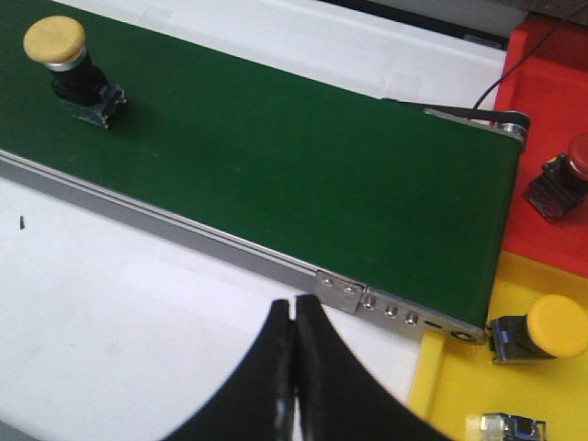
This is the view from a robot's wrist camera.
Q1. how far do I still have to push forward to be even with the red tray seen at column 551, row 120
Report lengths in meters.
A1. approx. 0.327 m

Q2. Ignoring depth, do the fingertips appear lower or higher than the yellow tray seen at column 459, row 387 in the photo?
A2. higher

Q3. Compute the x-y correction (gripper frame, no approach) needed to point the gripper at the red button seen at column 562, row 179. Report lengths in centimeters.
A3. 20.6 cm right / 2.9 cm down

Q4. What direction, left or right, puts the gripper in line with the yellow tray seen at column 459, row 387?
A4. right

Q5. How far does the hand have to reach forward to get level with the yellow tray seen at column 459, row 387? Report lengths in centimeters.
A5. approx. 16.2 cm

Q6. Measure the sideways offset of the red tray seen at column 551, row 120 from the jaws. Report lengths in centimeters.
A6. 24.3 cm right

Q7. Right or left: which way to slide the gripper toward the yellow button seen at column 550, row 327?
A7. right

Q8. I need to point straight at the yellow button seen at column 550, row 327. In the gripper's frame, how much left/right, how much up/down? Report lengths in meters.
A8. 0.152 m right / 0.089 m down

